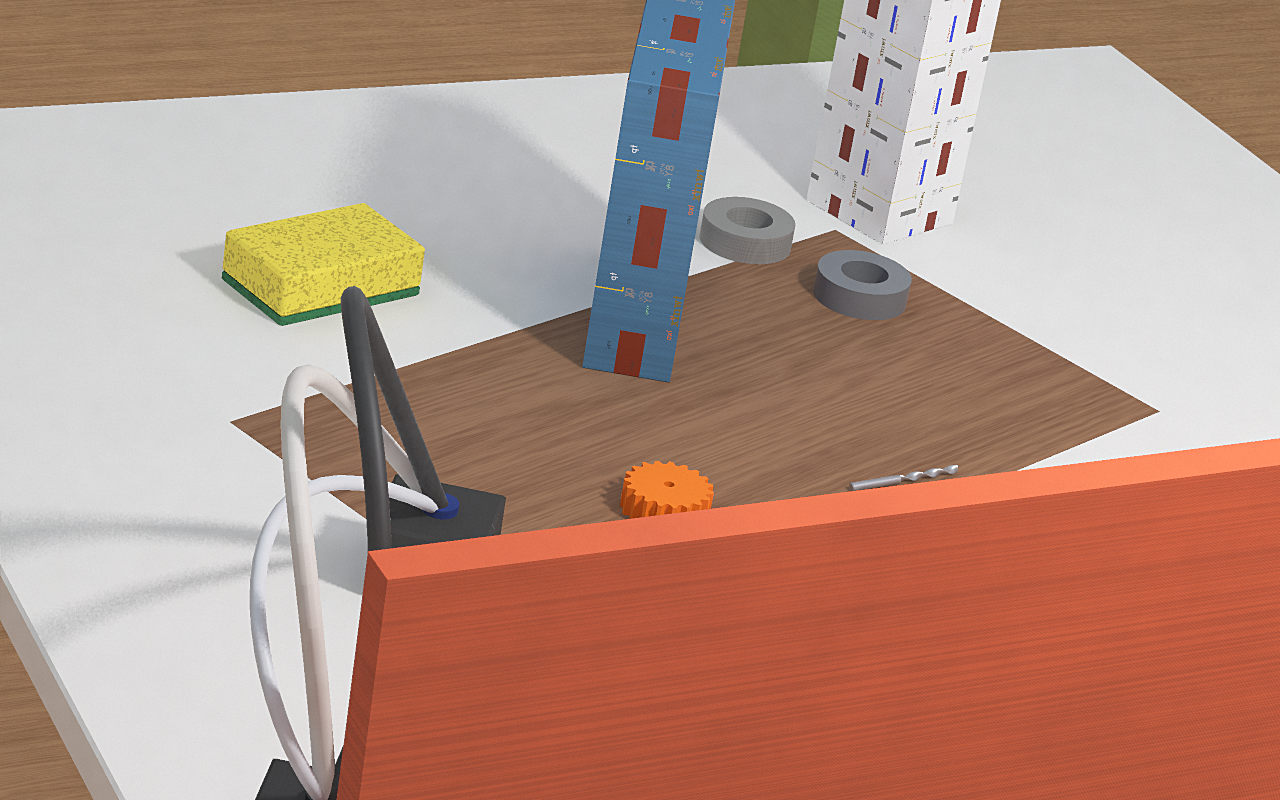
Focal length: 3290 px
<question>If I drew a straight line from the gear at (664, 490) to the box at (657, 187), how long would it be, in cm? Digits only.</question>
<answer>20</answer>
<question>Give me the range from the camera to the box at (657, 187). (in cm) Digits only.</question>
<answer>197</answer>
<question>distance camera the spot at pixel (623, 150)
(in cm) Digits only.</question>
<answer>196</answer>
